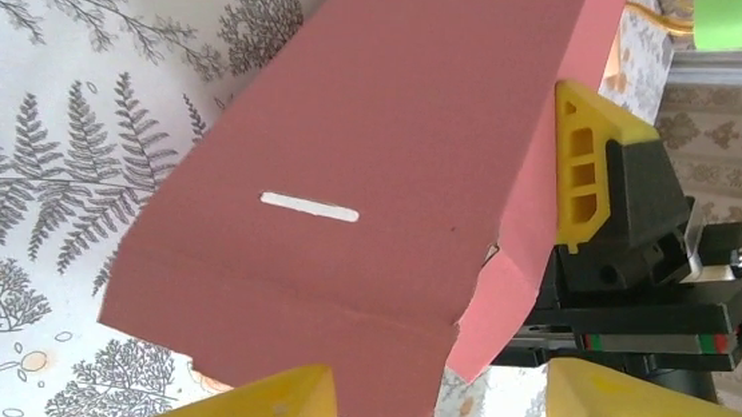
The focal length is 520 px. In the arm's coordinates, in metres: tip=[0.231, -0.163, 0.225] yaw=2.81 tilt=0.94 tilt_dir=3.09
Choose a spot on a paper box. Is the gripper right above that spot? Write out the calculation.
Paper box: at (328, 229)
Spot straight below the gripper: (133, 253)
Error right in the image ≈ 0.036 m
Error up in the image ≈ 0.009 m
Image right, in the arm's axes = (cos(yaw), sin(yaw)) = (cos(2.81), sin(2.81)) = (-0.946, 0.326)
Image up, in the arm's axes = (-sin(yaw), cos(yaw)) = (-0.326, -0.946)
Move = error right × image right + error up × image up = 0.036 × (-0.946, 0.326) + 0.009 × (-0.326, -0.946) = (-0.037, 0.003) m
New position = tip + move = (0.231, -0.163) + (-0.037, 0.003) = (0.194, -0.160) m
Length of the move = √((-0.037)² + 0.003²) = 0.037 m
Lined up (within 0.02 m)? 0.037 ≥ 0.02, so no
